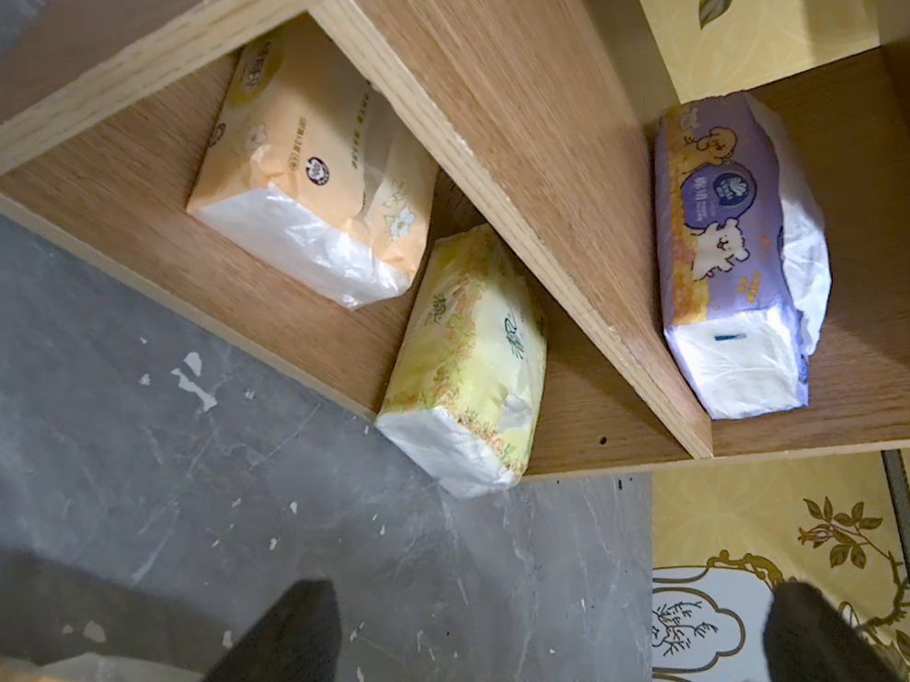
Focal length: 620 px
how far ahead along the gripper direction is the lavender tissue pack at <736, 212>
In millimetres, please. Approximately 212 mm.
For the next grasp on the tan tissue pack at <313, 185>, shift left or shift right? Confirmed: left.
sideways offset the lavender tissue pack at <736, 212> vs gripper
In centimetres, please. Around 9 cm right.
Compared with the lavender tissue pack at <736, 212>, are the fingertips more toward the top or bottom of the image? The fingertips are closer to the bottom edge than the lavender tissue pack at <736, 212>.
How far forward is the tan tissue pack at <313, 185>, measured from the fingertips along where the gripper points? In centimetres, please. Still 18 cm.
